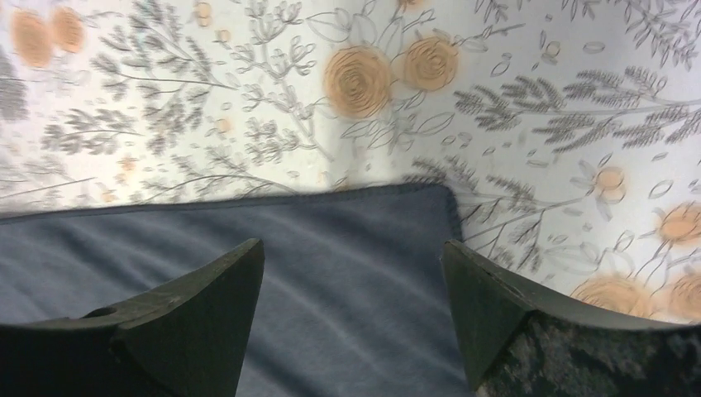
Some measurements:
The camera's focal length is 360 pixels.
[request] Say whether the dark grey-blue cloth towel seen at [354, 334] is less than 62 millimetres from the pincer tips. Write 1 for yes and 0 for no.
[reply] 0
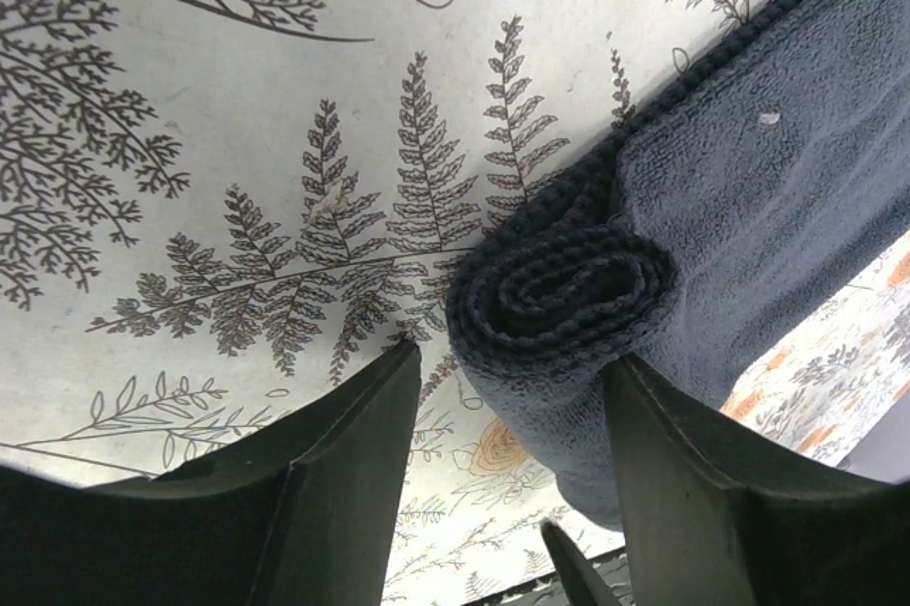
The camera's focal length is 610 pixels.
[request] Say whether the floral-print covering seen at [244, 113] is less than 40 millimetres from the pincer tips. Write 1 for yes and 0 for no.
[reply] 0
